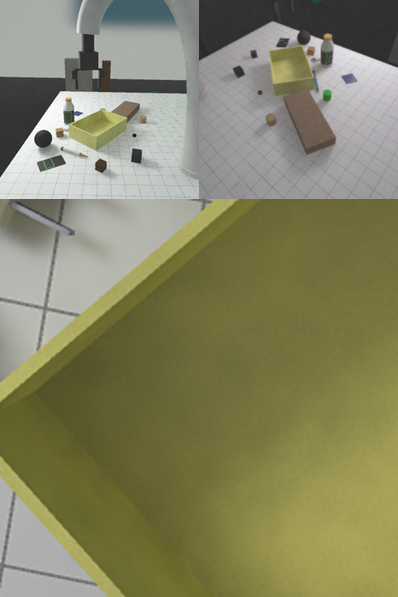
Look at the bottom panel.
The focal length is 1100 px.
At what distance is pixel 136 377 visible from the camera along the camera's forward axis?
1.061 feet

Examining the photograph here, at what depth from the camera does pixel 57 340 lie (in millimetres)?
266

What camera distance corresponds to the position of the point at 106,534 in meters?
0.294

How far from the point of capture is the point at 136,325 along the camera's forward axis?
321 mm

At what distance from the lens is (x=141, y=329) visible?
321 millimetres

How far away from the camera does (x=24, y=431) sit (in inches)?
11.70

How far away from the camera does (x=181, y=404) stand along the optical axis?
1.060 ft

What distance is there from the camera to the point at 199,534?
328mm

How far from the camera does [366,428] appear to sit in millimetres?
318
